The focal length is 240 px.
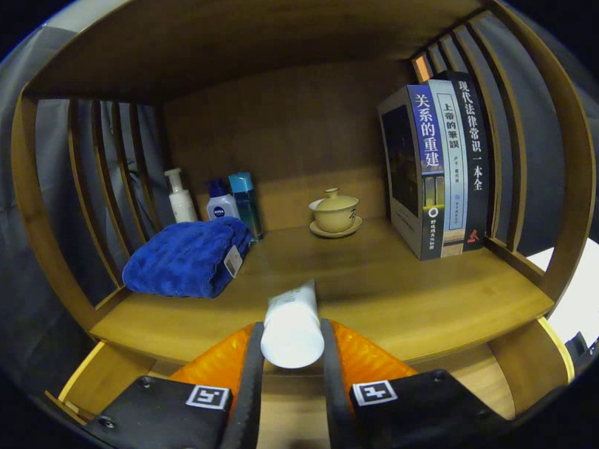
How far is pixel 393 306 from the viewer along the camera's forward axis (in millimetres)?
275

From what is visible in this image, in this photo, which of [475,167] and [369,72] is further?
[369,72]

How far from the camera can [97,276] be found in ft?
2.268

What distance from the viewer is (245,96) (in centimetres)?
49.2

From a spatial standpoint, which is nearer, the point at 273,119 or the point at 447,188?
the point at 447,188

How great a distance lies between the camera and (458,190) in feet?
1.047

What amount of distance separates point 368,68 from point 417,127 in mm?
302

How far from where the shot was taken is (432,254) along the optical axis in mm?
357

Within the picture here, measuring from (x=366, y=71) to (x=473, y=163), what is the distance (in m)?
0.351

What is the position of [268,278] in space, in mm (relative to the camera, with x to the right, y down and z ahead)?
(-51, 102, 389)

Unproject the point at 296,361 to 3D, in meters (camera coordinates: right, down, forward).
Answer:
(-0.001, 0.082, 0.107)

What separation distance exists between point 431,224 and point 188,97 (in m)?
0.646

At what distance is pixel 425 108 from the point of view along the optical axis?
27.1 centimetres

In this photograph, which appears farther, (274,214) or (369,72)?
(274,214)

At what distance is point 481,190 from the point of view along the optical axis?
1.034 ft

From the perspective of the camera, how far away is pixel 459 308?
0.782 ft

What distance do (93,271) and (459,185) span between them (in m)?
1.157
